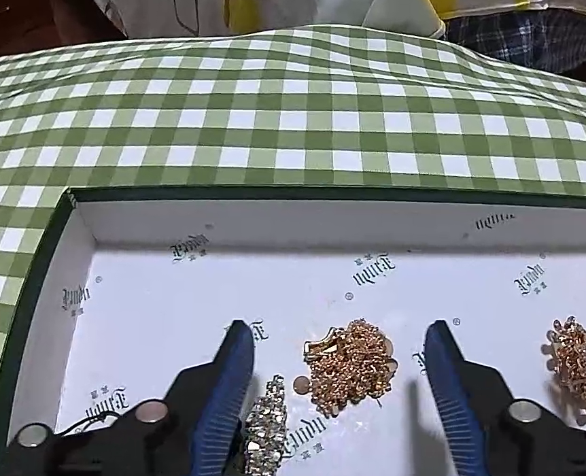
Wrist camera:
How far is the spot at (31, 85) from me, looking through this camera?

0.305 m

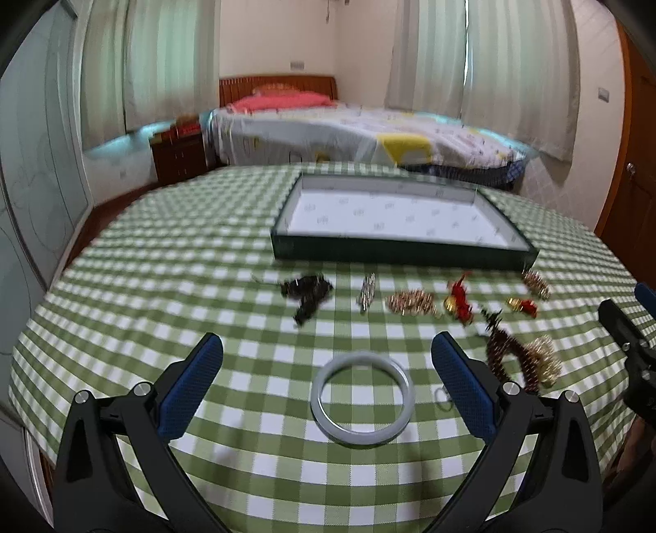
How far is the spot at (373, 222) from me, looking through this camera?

0.345 m

